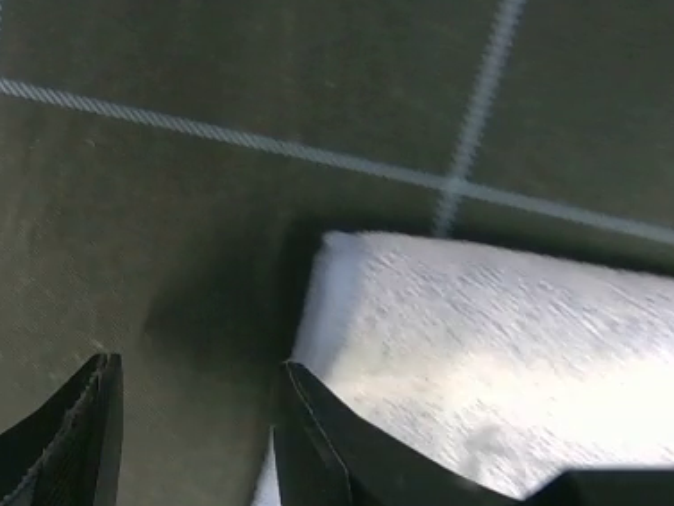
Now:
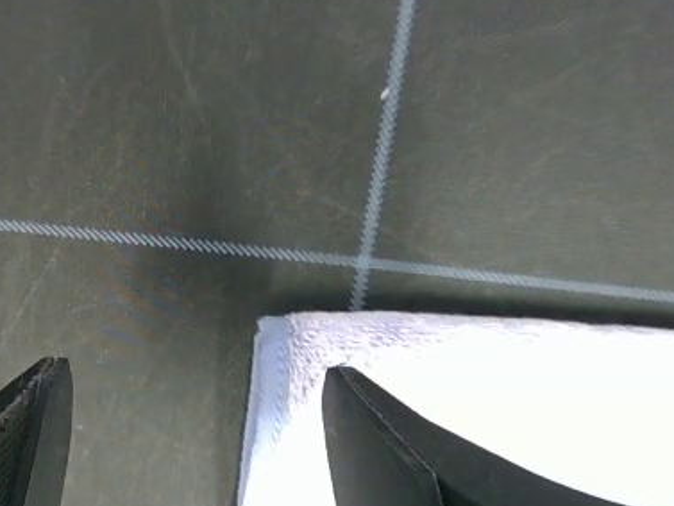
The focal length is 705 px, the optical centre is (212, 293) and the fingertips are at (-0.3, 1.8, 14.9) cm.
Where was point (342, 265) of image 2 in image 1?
[426, 186]
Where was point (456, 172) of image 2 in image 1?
[581, 88]
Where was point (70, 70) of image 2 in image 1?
out of view
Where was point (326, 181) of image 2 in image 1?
[422, 81]
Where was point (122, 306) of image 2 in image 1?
[163, 206]
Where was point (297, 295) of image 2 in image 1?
[370, 215]
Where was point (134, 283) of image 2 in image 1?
[181, 180]
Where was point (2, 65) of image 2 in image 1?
out of view
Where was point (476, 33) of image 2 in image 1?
out of view
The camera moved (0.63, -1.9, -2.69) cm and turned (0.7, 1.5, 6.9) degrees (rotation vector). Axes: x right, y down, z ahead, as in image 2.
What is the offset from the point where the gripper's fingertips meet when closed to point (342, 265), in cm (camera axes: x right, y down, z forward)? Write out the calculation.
Same point in image 1: (426, 186)
Lens distortion: small
Corrected for the turn = (426, 186) rotated by (-0.7, -1.5, -6.9) degrees = (392, 172)
Parallax in y = 172 - 265 = -93 px
Pixels from centre = 172 - 293 = -121 px
Depth = (focal length · move down - pixels from centre · move ahead) / parallax = (705 · (-1.9) - (-121) · (-2.69)) / (-93) = (-1339.5 - 325.49) / (-93) = -1664.99 / (-93) = 17.9 cm
Right of the camera = (x - centre x) · depth / focal length = (342 - 212) · 17.9 / 705 = 3.3 cm
Down from the camera = (y - centre y) · depth / focal length = (265 - 293) · 17.9 / 705 = -0.7 cm
Offset = (right, down, depth) - fingertips = (3.3, -0.7, 17.9) - (-0.3, 1.8, 14.9) = (3.6, -2.5, 3.0) cm
If I closed now, would that point be between the fingertips? no
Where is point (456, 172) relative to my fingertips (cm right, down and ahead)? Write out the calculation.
Same point in image 1: (581, 88)
Lens distortion: small
Corrected for the turn = (581, 88) rotated by (-0.7, -1.5, -6.9) degrees = (530, 59)
Parallax in y = 59 - 172 = -113 px
Pixels from centre = 59 - 293 = -234 px
Depth = (focal length · move down - pixels from centre · move ahead) / parallax = (705 · (-1.9) - (-234) · (-2.69)) / (-113) = (-1339.5 - 629.46) / (-113) = -1968.96 / (-113) = 17.4 cm
Right of the camera = (x - centre x) · depth / focal length = (456 - 212) · 17.4 / 705 = 6.0 cm
Down from the camera = (y - centre y) · depth / focal length = (172 - 293) · 17.4 / 705 = -3.0 cm
Offset = (right, down, depth) - fingertips = (6.0, -3.0, 17.4) - (-0.3, 1.8, 14.9) = (6.3, -4.8, 2.5) cm
If I closed now, would that point be between the fingertips? no
